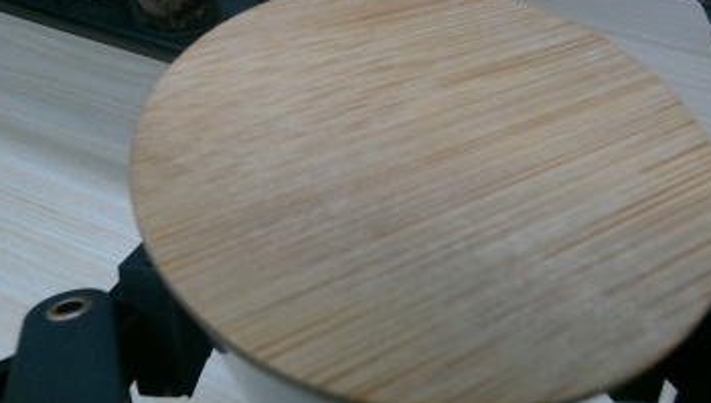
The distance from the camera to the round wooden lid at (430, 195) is 6.2 cm.
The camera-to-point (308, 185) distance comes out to 6.2 cm.
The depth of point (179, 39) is 28.3 cm.
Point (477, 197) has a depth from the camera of 6.2 cm.
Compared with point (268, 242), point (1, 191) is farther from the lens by 15.2 cm.
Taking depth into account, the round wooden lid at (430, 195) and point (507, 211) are 1.1 cm apart.
